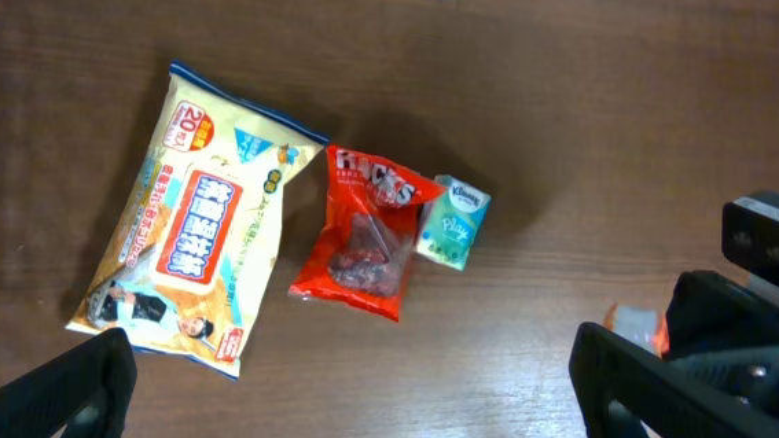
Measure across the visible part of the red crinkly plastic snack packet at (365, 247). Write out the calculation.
Physical span ≈ 12.3 cm
Edge pixels: (350, 304), (389, 160)
Span in the image = √((389 - 350)² + (304 - 160)²) = 149 px
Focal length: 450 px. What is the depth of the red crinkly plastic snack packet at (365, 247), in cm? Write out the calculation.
Distance = focal length · physical span / span in the image = 450 · 12.3 / 149 = 37.1 cm
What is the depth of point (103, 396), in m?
0.084
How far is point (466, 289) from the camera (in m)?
0.438
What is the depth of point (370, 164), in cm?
36.4
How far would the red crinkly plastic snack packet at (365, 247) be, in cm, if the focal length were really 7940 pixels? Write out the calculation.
Distance = focal length · physical span / span in the image = 7940 · 12.3 / 149 = 655.4 cm
